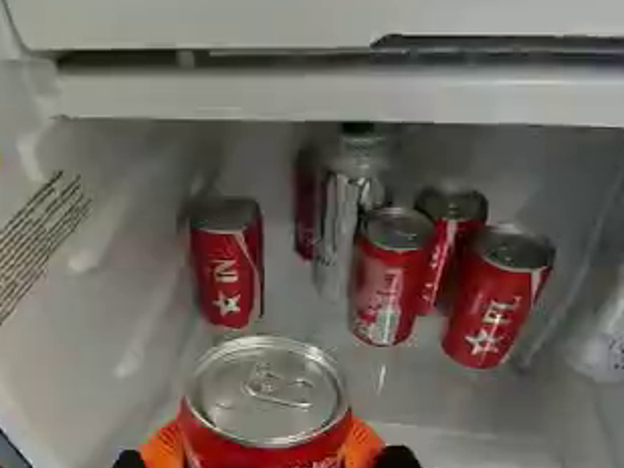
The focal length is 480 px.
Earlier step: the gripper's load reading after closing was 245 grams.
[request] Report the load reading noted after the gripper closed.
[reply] 245 grams
[request] Camera distance of the point at (x=350, y=208)? In centimetres, please.
[reply] 39.1 cm.
[request] Please report the distance between the lens and the spot at (x=225, y=247). In centimetres, please.
[reply] 37.2 cm.
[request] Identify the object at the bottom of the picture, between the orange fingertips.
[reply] a red soda can
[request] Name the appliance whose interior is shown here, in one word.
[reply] Fridge
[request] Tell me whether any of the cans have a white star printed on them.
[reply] Yes, there are cans with a white star on them.
[request] What is the true 3D distance from the spot at (x=384, y=337) to the point at (x=350, y=208)? In centimetres, please.
[reply] 10.6 cm.
